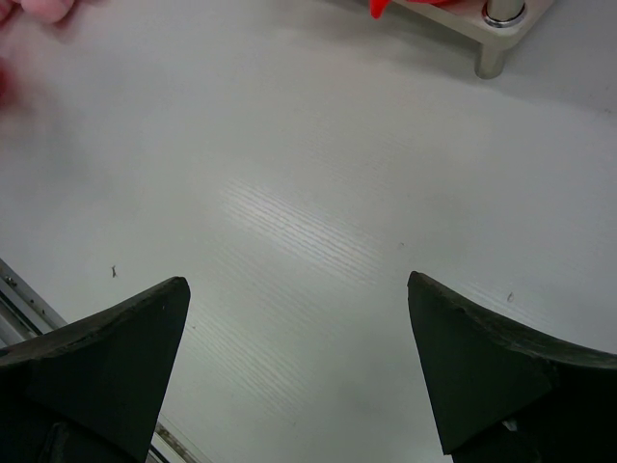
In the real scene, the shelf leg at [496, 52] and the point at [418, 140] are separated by 9.2 centimetres, point to point.
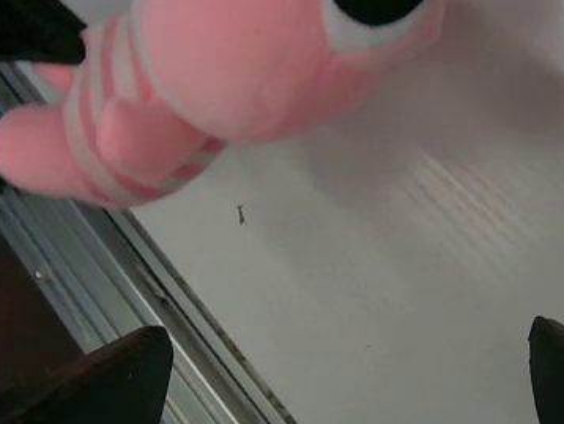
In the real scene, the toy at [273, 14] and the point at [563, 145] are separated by 15.5 centimetres, point to point.
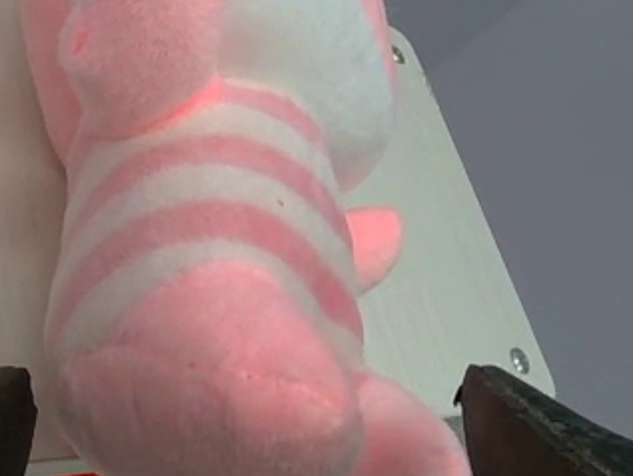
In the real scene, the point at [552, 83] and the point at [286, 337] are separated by 60.2 centimetres, point to point.
